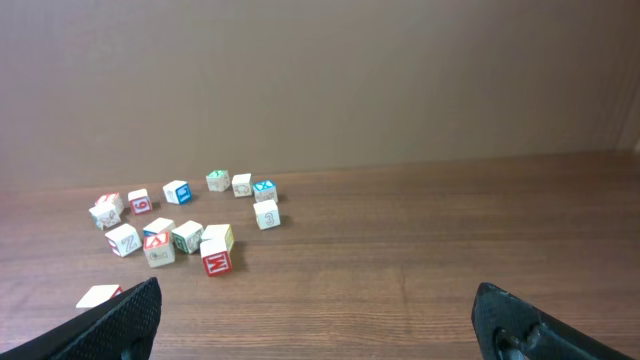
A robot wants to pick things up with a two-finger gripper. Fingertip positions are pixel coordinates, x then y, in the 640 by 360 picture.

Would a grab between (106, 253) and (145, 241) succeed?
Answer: Yes

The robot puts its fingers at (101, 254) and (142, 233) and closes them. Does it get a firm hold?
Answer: Yes

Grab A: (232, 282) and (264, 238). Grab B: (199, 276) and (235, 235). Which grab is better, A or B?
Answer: B

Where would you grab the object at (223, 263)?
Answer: [[196, 257], [238, 249]]

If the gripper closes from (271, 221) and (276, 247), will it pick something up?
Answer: No

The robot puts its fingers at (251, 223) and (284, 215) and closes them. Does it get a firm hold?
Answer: Yes

